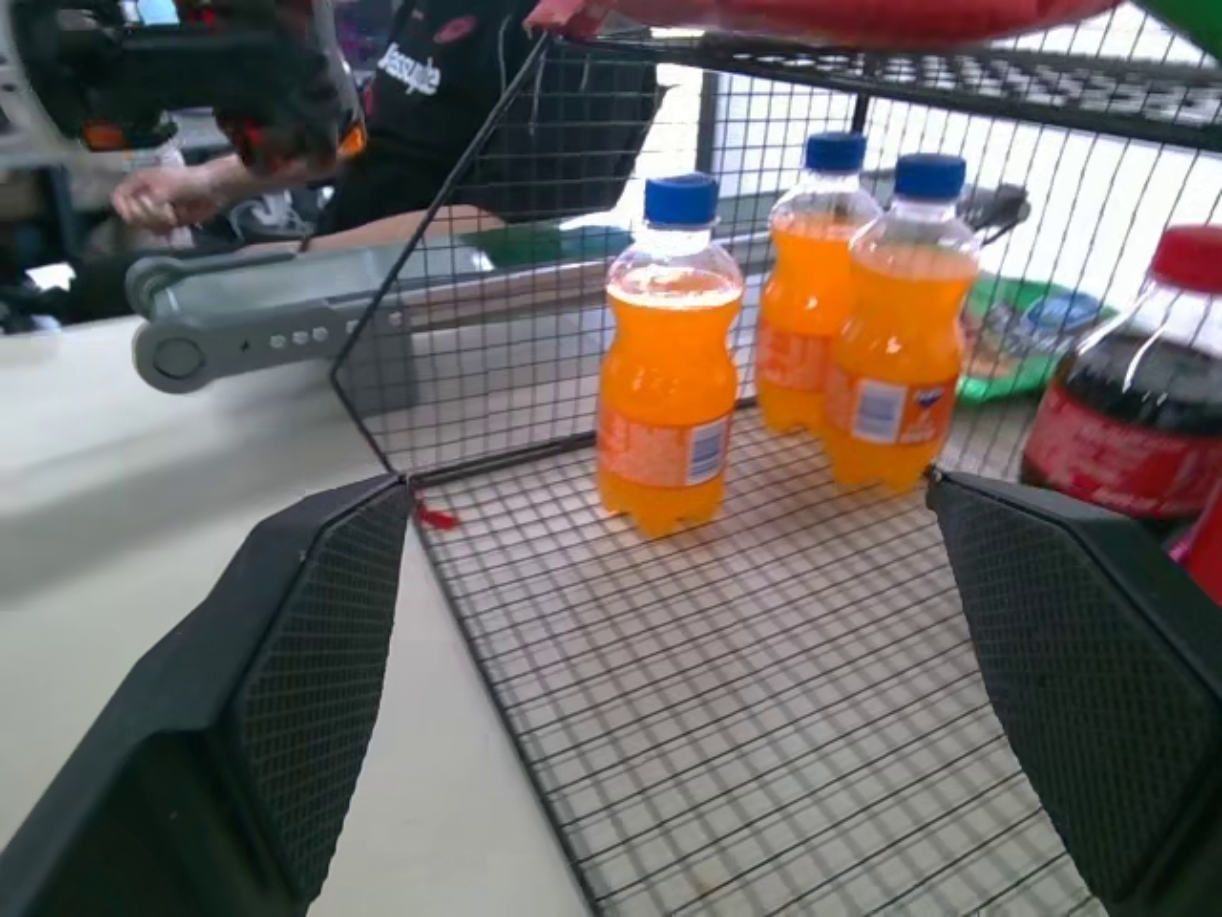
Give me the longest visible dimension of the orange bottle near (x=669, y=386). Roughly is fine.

Around 16 cm, longest side.

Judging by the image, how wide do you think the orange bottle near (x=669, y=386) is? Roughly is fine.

I'd put it at 5 cm.

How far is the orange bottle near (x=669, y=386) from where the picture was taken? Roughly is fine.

Roughly 31 cm from the viewpoint.

